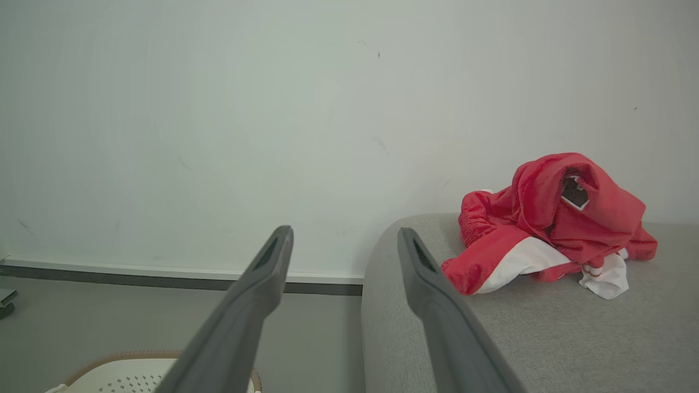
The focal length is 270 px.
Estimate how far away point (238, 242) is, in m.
0.682
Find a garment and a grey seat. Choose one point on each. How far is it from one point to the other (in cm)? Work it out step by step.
Garment: at (537, 233), depth ≈ 28.4 cm
Grey seat: at (583, 343), depth ≈ 23.5 cm
Difference in the image plane ≈ 10.0 cm
Depth difference = 28.4 − 23.5 = 4.9 cm
Straight-line distance = √(difference in the image plane² + depth difference²) = √(10.0² + 4.9²) = 11.1 cm
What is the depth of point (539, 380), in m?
0.215
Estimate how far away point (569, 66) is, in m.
0.490
